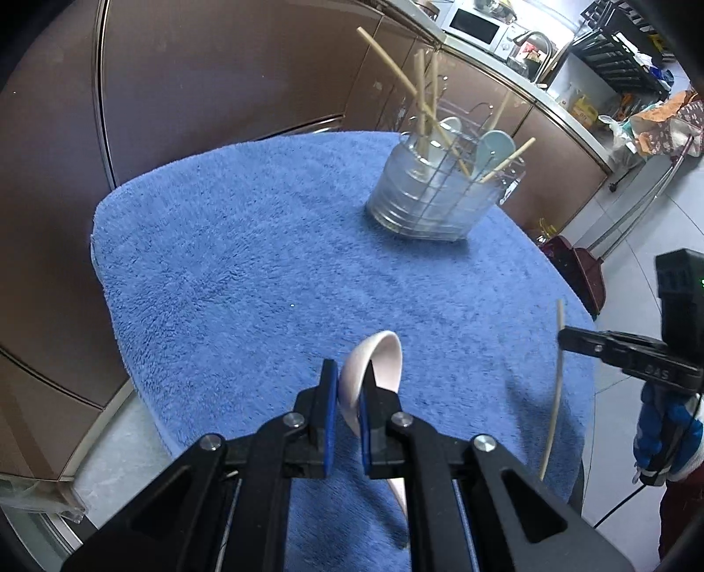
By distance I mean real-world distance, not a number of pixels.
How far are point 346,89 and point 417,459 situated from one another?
69.0cm

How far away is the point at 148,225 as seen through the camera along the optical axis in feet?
0.640

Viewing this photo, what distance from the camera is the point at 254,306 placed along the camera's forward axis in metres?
0.191

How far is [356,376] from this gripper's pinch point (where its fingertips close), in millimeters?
29

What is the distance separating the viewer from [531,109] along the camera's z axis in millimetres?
687

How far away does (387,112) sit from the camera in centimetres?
80.7

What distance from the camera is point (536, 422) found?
0.210 meters

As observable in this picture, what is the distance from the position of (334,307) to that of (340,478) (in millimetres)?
128

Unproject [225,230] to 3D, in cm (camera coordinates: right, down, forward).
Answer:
(-11.0, -5.8, 21.9)

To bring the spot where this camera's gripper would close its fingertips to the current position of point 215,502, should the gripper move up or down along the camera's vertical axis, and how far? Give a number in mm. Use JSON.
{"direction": "down", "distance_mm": 19}

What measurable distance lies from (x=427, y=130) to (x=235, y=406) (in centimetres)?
26.9

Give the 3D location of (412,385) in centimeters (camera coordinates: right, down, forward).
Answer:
(4.9, 6.9, 19.6)

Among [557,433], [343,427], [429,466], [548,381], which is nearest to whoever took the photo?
[429,466]

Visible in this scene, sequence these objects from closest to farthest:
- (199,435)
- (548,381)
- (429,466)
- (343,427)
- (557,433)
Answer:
(429,466) < (199,435) < (343,427) < (557,433) < (548,381)

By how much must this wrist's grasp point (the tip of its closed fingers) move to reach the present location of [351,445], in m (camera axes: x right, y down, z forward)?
(0.002, 0.063, 0.028)

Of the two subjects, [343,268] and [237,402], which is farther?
[343,268]

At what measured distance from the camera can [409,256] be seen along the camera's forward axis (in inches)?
10.77

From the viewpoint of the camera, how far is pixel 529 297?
1.042ft

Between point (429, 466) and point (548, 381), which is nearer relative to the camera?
point (429, 466)

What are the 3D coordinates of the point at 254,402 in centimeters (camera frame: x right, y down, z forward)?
(-6.0, 6.8, 15.5)

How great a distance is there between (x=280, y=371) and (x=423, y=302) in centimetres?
14.4

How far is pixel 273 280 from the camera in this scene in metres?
0.208

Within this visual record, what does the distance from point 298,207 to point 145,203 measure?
165 millimetres

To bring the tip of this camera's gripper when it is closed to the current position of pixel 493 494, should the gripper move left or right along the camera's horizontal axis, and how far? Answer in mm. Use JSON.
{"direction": "right", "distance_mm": 34}

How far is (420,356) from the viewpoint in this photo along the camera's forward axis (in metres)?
0.213

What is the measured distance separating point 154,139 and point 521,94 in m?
1.179
